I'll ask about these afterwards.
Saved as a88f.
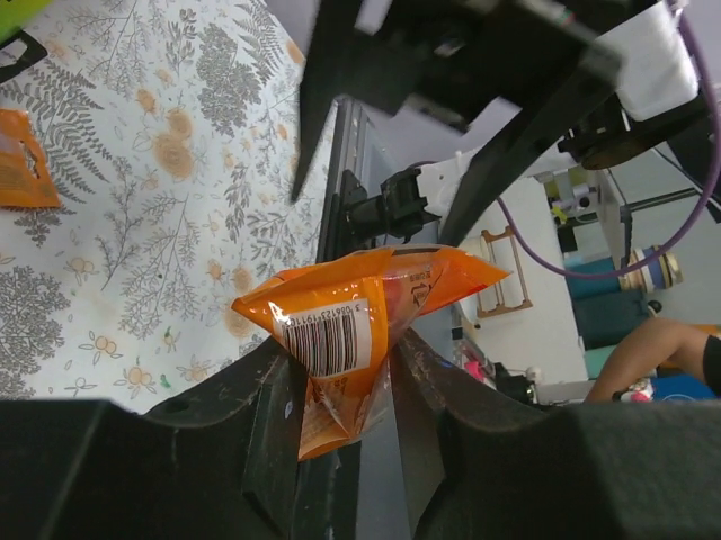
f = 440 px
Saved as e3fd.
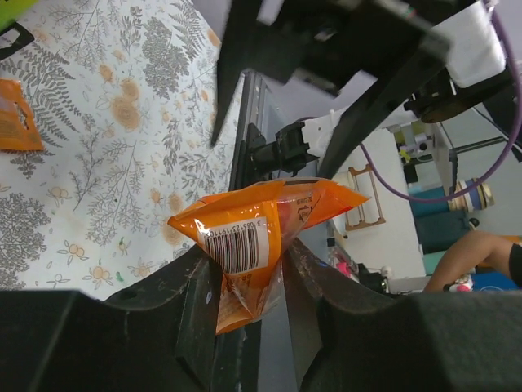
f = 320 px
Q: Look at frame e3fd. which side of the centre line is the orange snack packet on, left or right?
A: Left
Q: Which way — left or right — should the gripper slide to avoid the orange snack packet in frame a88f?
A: Right
